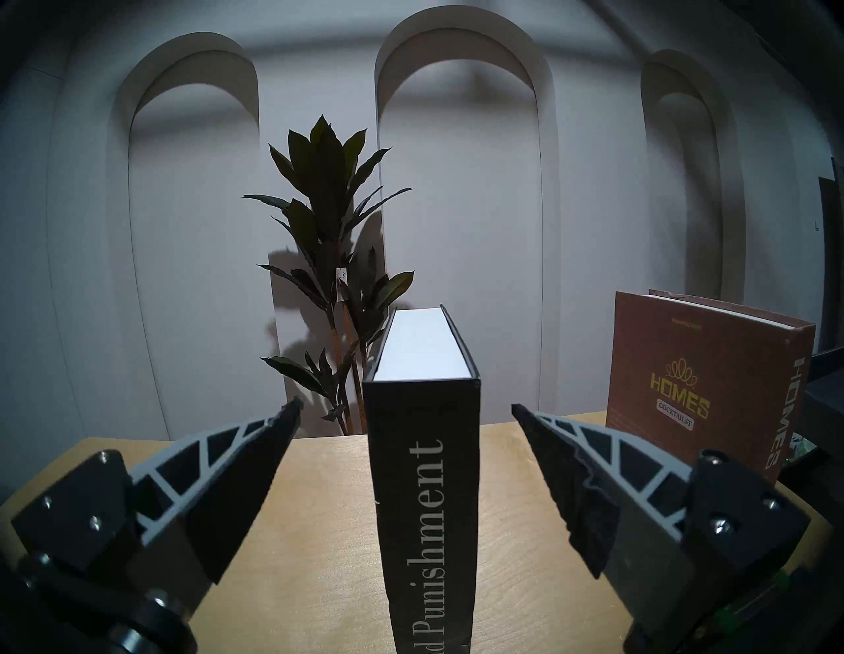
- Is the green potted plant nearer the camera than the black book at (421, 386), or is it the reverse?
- The black book.
